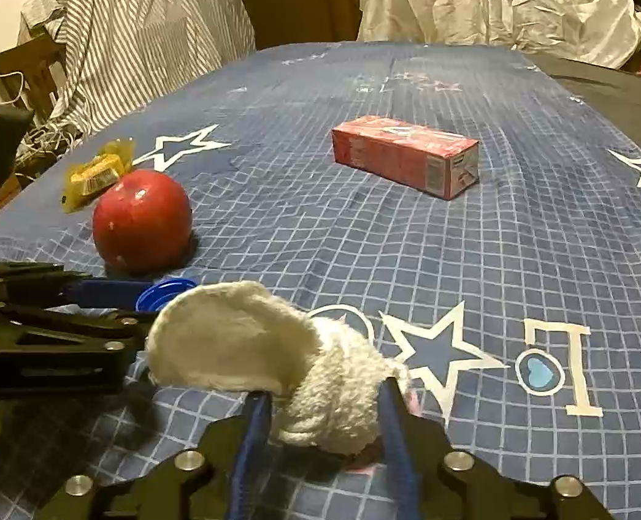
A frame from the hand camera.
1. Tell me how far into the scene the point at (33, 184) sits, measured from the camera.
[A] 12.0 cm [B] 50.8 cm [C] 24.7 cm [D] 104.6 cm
[B]
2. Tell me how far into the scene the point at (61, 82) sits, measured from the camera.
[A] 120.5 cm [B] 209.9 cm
[A]
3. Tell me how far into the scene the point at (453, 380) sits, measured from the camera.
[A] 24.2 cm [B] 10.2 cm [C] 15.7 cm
[C]
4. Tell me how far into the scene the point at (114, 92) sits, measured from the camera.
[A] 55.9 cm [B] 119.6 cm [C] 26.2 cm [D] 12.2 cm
[B]
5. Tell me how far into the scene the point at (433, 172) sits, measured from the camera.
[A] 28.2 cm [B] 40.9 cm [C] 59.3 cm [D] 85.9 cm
[A]
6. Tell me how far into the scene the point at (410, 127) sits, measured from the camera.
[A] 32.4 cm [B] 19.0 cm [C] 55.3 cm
[A]
